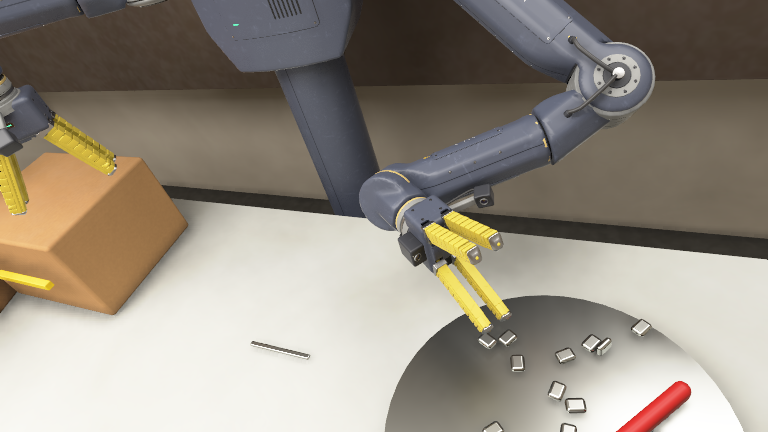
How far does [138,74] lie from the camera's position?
5.765 ft

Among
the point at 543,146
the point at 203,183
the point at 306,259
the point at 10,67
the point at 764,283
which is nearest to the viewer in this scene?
the point at 543,146

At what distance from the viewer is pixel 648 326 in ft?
2.356

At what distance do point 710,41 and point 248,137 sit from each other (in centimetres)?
176.5

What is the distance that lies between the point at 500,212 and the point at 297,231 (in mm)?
1102

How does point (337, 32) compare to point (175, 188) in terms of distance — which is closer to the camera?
point (337, 32)

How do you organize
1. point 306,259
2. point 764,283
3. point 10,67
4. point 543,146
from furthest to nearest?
point 10,67, point 306,259, point 764,283, point 543,146

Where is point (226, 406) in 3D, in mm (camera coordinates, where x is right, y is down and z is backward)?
(-270, 327, -869)

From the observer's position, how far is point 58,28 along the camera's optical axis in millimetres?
1736

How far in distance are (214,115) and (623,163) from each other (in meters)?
1.663

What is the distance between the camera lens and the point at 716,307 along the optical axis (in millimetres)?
788

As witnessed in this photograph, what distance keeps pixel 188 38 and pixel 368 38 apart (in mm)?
610

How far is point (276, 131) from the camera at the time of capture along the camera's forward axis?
85.22 inches

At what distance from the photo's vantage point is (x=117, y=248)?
3.555 feet

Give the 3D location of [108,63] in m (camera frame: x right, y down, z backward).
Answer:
(-0.966, -0.535, -1.773)

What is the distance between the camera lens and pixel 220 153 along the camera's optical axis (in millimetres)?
2418

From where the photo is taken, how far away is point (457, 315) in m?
0.890

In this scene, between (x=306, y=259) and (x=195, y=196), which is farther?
(x=195, y=196)

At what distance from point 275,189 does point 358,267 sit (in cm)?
153.3

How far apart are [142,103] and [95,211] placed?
4.998 ft

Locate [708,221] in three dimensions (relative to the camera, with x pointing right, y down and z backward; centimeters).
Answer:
(109.7, 1.9, -171.0)

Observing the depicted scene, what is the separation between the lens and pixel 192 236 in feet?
4.041

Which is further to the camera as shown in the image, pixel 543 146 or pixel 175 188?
pixel 175 188
